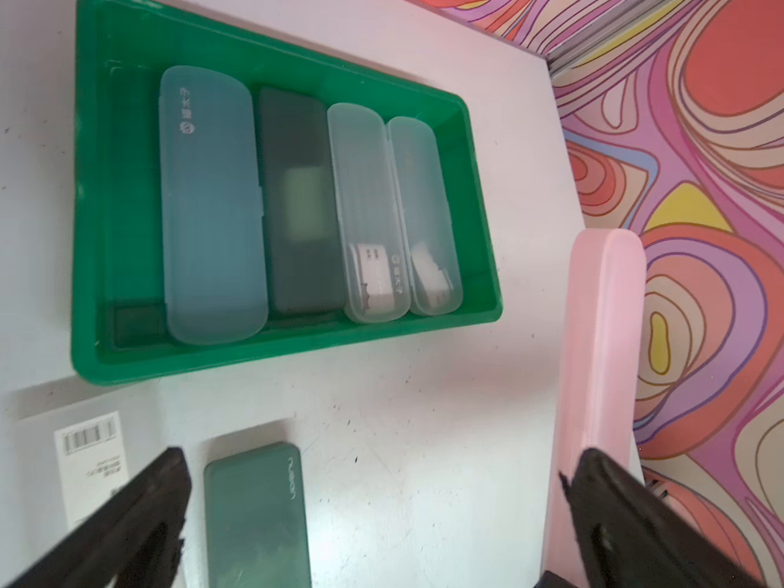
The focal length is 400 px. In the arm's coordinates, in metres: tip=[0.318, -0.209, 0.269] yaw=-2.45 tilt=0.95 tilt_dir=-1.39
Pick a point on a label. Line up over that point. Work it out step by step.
Label: pixel (87, 443)
Going straight down, the gripper lands at: (184, 415)
Gap right in the image ≈ -0.057 m
Gap up in the image ≈ -0.011 m
Image right, in the arm's axes = (cos(yaw), sin(yaw)) = (cos(-2.45), sin(-2.45)) = (-0.770, -0.638)
Image up, in the arm's axes = (-sin(yaw), cos(yaw)) = (0.638, -0.770)
Move = gap right × image right + gap up × image up = -0.057 × (-0.770, -0.638) + (-0.011) × (0.638, -0.770) = (0.037, 0.045) m
New position = tip + move = (0.318, -0.209) + (0.037, 0.045) = (0.355, -0.164) m
Length of the move = √(0.037² + 0.045²) = 0.058 m
Lined up before the move (within 0.02 m)? 0.058 ≥ 0.02, so no
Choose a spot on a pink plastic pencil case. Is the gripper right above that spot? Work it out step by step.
Pink plastic pencil case: pixel (608, 256)
Going straight down, the gripper lands at: (184, 415)
Gap right in the image ≈ 0.141 m
Gap up in the image ≈ 0.076 m
Image right, in the arm's axes = (cos(yaw), sin(yaw)) = (cos(-2.45), sin(-2.45)) = (-0.770, -0.638)
Image up, in the arm's axes = (-sin(yaw), cos(yaw)) = (0.638, -0.770)
Move = gap right × image right + gap up × image up = 0.141 × (-0.770, -0.638) + 0.076 × (0.638, -0.770) = (-0.060, -0.148) m
New position = tip + move = (0.318, -0.209) + (-0.060, -0.148) = (0.258, -0.357) m
Length of the move = √((-0.060)² + (-0.148)²) = 0.160 m
Lined up (within 0.02 m)? 0.160 ≥ 0.02, so no
